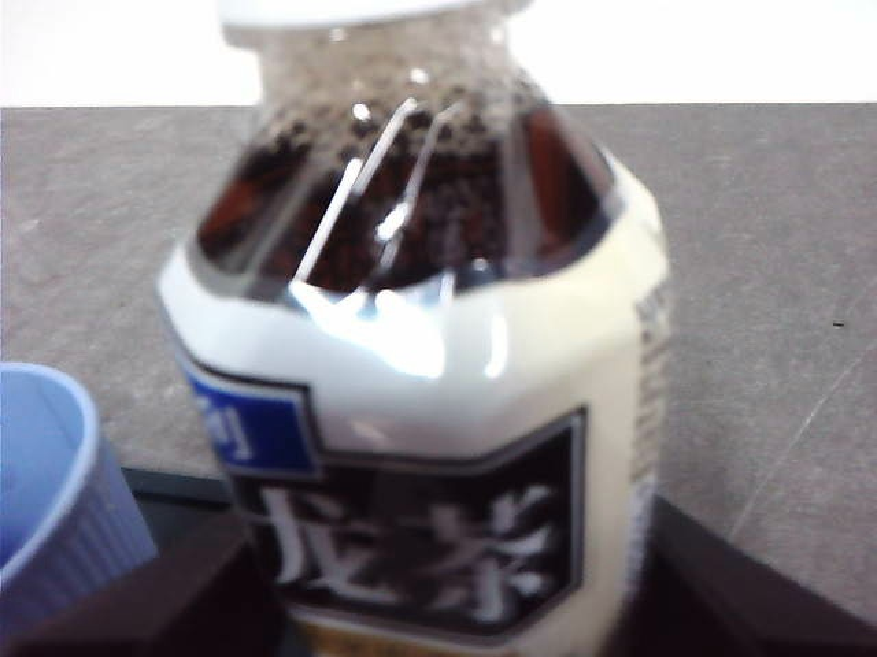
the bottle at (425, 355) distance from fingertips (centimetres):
7
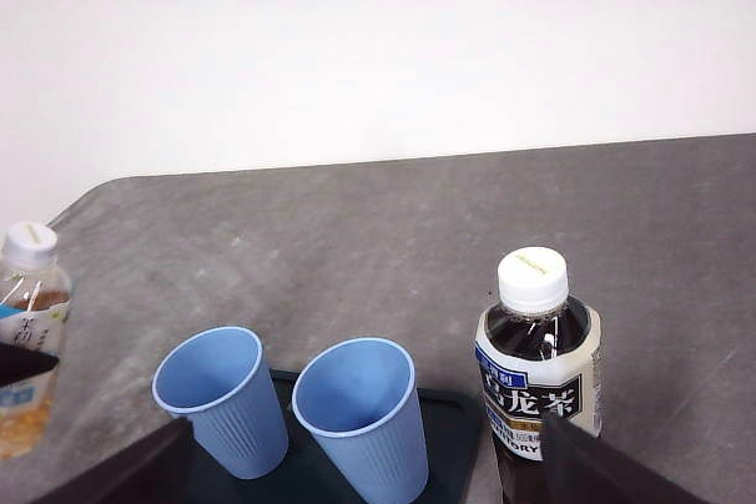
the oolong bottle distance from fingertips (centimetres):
17
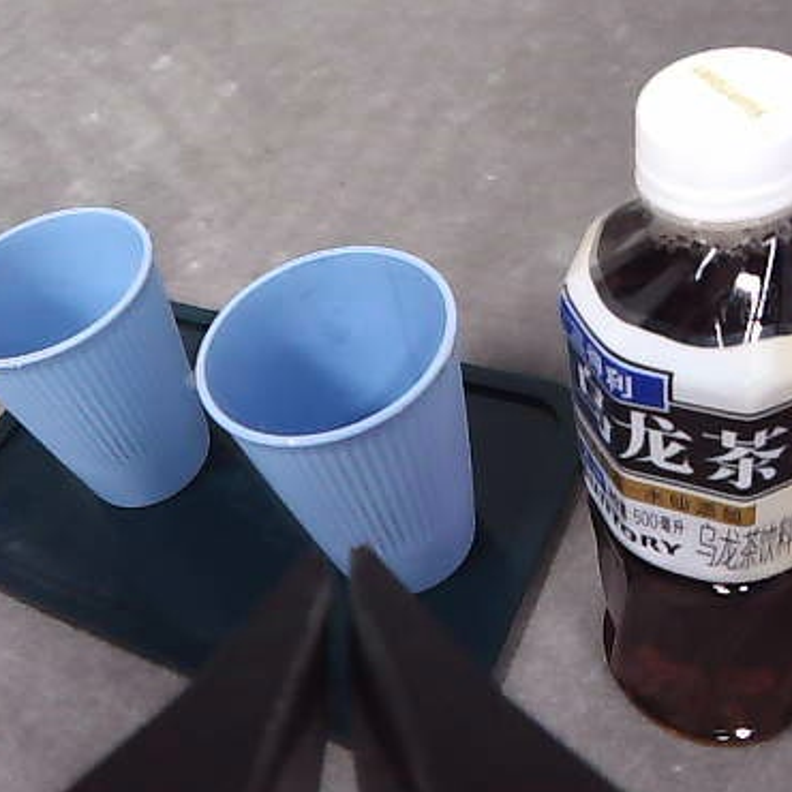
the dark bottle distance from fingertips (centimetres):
10
